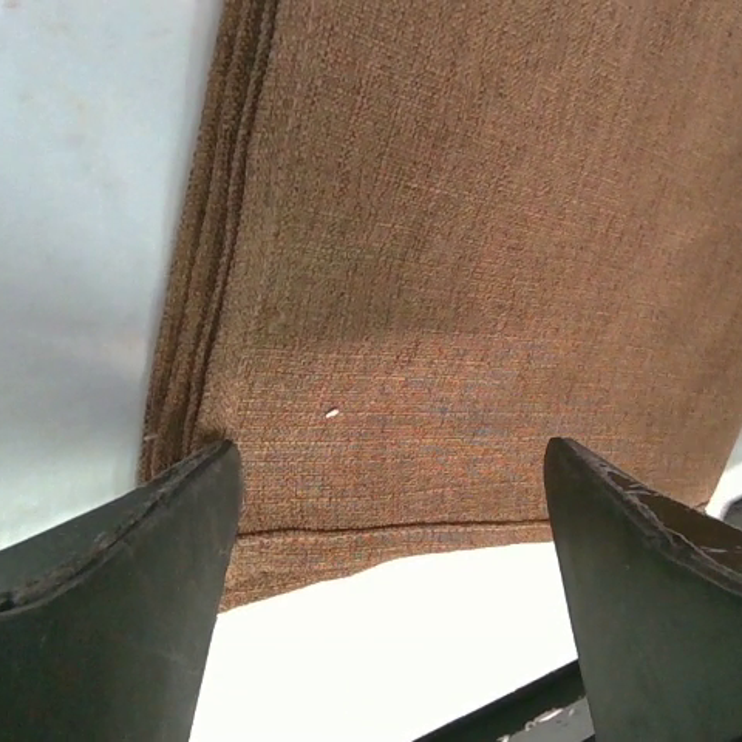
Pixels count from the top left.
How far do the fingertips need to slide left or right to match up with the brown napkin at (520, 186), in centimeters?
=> It comes to 3.5 cm right.
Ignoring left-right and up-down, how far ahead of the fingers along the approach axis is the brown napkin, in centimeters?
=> Estimated 6.4 cm.
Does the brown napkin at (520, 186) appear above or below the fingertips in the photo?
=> In the photo, the brown napkin at (520, 186) is above the fingertips.
